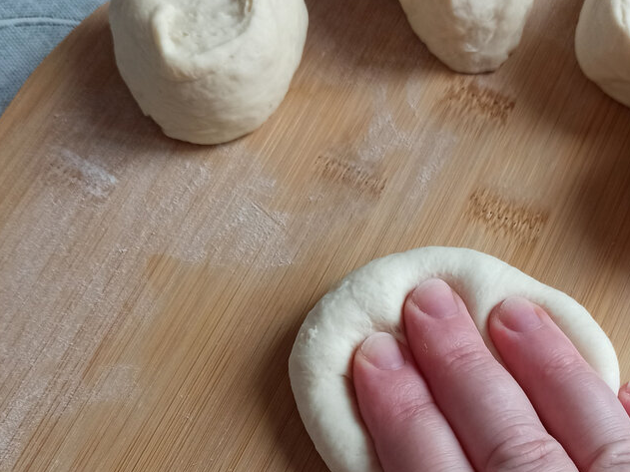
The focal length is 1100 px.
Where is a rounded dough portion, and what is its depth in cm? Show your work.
Pixel: (383, 311)
Edge pixels: (298, 405), (534, 278)
Apparent size = √((534 - 298)² + (405 - 278)²) = 268 px
Real size ≈ 6.6 cm
Depth = focal length · real size / apparent size = 1100 · 6.6 / 268 = 27.1 cm
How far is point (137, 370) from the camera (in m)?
0.278
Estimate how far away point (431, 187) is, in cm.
29.5
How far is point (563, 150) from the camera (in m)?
0.300
